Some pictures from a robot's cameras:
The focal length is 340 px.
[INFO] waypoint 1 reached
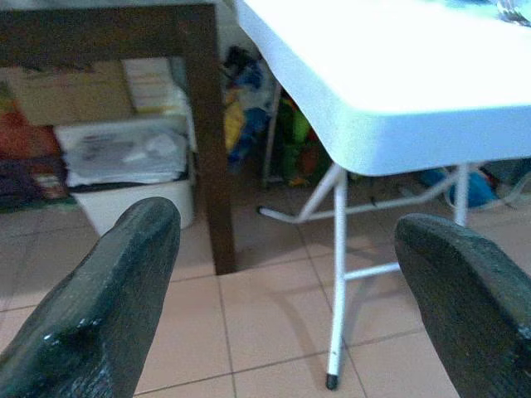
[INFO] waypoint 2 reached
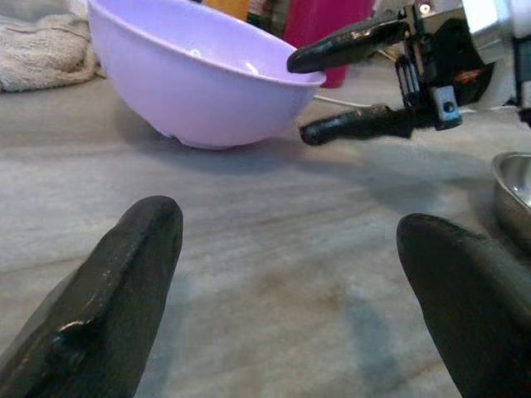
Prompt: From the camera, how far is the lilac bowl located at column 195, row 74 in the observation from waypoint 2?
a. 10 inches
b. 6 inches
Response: b.

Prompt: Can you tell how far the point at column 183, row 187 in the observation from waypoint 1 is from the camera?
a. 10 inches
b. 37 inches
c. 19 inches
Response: b.

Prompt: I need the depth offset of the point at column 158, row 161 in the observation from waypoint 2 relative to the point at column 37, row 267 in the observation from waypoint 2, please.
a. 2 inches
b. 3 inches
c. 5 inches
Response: b.

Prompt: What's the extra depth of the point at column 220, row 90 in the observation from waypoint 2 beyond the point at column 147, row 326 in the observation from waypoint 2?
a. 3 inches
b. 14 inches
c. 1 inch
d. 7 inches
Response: a.

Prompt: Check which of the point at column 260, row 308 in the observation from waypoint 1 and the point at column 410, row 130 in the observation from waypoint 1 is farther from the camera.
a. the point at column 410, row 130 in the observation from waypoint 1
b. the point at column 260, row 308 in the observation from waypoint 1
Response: b.

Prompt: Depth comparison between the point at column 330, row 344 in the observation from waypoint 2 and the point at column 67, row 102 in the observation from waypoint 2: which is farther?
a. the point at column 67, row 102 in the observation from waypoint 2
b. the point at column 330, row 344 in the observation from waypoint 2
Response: a.

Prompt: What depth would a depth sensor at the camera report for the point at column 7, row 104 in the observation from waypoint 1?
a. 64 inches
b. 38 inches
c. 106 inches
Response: b.

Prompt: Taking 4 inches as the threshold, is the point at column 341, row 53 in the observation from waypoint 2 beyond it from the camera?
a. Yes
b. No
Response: a.

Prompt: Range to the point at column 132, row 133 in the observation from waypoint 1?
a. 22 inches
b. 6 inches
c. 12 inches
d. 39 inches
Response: d.

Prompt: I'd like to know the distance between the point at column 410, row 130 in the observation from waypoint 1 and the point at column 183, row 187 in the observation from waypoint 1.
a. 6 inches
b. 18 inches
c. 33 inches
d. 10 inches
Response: c.

